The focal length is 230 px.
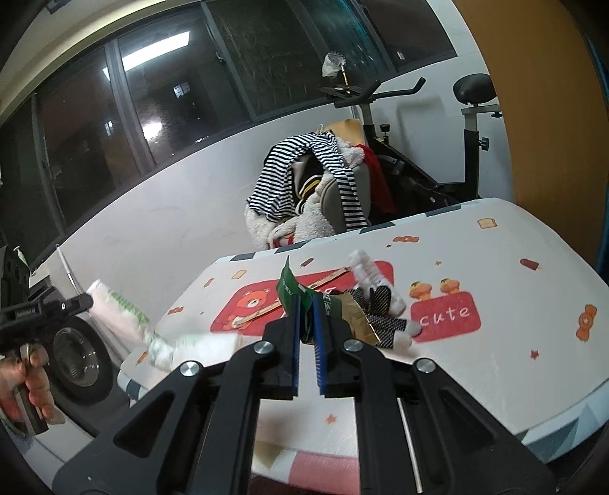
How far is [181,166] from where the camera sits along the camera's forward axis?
3.574 ft

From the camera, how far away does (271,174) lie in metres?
1.045

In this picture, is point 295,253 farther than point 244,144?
No

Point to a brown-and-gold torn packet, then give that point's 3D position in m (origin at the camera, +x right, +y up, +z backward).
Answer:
(355, 316), at (0.037, -0.054, -0.166)

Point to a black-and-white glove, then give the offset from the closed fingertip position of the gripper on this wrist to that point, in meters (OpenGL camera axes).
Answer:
(380, 307), offset (0.101, -0.049, -0.168)

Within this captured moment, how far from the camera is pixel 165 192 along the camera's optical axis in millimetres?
1076

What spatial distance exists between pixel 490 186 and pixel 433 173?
380 mm

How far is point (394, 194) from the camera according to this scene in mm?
1112

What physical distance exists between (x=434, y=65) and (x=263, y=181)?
109.4 cm

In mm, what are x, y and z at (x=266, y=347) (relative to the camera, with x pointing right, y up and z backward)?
(-14, -38, -80)

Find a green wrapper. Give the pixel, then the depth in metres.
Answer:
(290, 288), 0.129 metres

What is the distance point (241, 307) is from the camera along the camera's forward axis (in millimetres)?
502

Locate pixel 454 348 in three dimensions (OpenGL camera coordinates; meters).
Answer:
(0.174, -0.122, -0.213)

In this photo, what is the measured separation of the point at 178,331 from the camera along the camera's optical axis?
0.496 m

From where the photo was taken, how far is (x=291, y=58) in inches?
55.91

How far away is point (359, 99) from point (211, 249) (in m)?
1.066

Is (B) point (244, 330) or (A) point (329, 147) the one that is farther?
(A) point (329, 147)

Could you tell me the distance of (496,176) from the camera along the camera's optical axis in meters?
0.834

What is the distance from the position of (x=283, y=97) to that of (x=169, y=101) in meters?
0.820

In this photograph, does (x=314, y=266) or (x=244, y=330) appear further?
(x=314, y=266)
